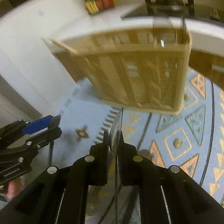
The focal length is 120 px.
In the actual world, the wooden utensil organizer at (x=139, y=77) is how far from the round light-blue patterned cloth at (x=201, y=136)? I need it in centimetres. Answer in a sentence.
A straight line from the wooden utensil organizer at (x=139, y=77) to the round light-blue patterned cloth at (x=201, y=136) would be 15.9 centimeters long.
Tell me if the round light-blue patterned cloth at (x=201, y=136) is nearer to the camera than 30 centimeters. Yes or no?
Yes.
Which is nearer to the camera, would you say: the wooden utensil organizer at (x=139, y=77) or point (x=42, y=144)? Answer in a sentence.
Comparing how far the wooden utensil organizer at (x=139, y=77) and point (x=42, y=144) are from the camera, the nearer is point (x=42, y=144).
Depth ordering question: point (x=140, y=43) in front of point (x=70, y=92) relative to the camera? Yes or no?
Yes.
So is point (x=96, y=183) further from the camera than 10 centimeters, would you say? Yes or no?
No.
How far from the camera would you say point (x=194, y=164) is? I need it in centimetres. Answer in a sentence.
In this image, the depth of point (x=194, y=164) is roughly 15.7 centimeters.
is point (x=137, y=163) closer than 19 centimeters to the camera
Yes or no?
Yes.
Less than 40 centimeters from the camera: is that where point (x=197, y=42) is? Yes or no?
Yes.
